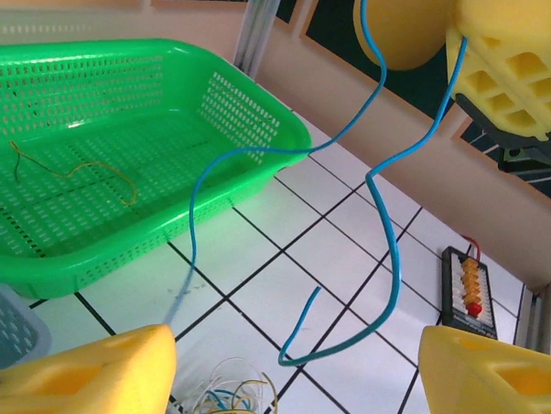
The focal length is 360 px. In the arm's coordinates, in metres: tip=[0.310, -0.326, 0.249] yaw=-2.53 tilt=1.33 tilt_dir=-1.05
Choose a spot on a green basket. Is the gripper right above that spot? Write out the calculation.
Green basket: pixel (265, 141)
Going straight down, the gripper lands: below the image
Error right in the image ≈ 0.023 m
Error up in the image ≈ 0.388 m
Image right, in the arm's axes = (cos(yaw), sin(yaw)) = (cos(-2.53), sin(-2.53)) = (-0.819, -0.574)
Image up, in the arm's axes = (-sin(yaw), cos(yaw)) = (0.574, -0.819)
Move = error right × image right + error up × image up = 0.023 × (-0.819, -0.574) + 0.388 × (0.574, -0.819) = (0.204, -0.331) m
New position = tip + move = (0.310, -0.326) + (0.204, -0.331) = (0.514, -0.657) m
Length of the move = √(0.204² + (-0.331)²) = 0.389 m
Lined up (within 0.02 m)? 0.389 ≥ 0.02, so no
